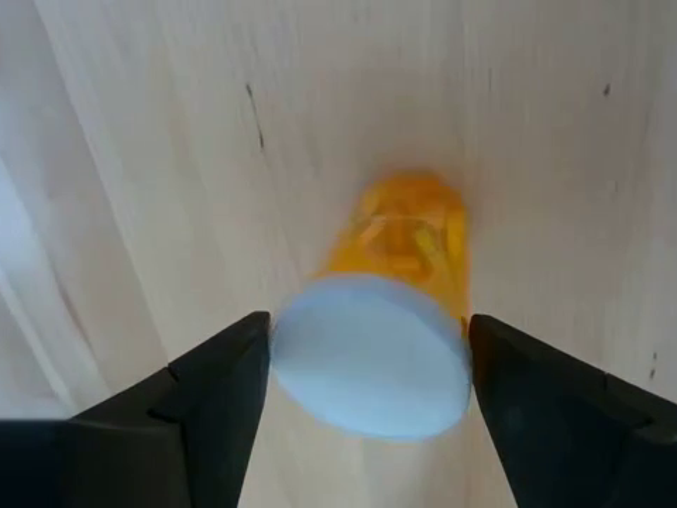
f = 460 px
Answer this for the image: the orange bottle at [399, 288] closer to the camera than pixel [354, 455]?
yes

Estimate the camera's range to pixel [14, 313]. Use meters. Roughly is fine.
Its depth is about 0.24 meters.

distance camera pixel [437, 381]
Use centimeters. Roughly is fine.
Somewhere near 9 centimeters.

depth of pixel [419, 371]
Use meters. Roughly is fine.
Its depth is about 0.09 meters.

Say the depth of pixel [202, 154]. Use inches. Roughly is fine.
About 6 inches.

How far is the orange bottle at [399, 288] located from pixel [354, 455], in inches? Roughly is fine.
Just about 6 inches.

